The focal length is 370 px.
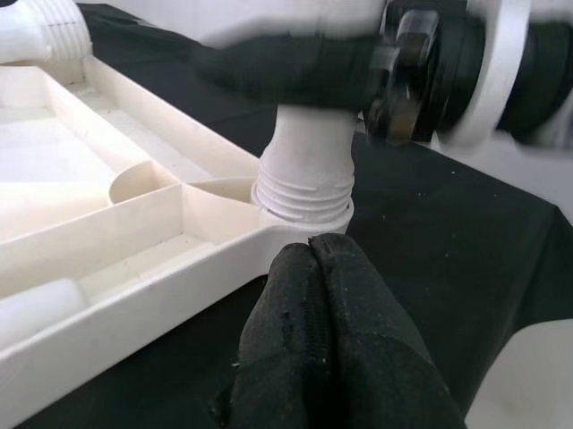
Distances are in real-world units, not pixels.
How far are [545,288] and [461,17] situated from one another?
0.702 ft

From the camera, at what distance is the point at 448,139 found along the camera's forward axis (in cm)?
13.7

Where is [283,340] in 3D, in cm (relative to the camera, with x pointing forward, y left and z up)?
(6.0, 0.1, -2.1)

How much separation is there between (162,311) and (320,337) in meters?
0.112

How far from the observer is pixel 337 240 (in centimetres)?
8.7

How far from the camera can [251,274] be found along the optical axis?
0.191 m

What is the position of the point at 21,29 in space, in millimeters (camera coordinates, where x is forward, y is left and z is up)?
(288, 216, 150)

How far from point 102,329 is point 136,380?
0.104 ft

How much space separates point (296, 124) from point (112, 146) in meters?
0.148

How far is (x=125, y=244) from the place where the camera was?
19.0 cm

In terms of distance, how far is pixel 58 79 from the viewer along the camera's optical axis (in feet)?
1.059

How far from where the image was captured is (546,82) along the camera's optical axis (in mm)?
121

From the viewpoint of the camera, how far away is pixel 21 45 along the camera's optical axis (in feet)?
0.943

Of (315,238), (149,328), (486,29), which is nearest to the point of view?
(315,238)

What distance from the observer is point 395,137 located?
0.137m

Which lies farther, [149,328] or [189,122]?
[189,122]

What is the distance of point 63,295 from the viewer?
0.142m

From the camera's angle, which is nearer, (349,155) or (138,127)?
(349,155)

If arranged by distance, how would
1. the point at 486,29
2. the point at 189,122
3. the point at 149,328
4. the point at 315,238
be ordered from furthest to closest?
the point at 189,122 > the point at 149,328 > the point at 486,29 > the point at 315,238

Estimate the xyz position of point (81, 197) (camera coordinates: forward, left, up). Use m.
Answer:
(0.182, 0.106, 0.009)

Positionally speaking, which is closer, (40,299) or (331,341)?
(331,341)

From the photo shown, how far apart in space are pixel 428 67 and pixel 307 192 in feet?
0.261

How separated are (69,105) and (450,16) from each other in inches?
10.74
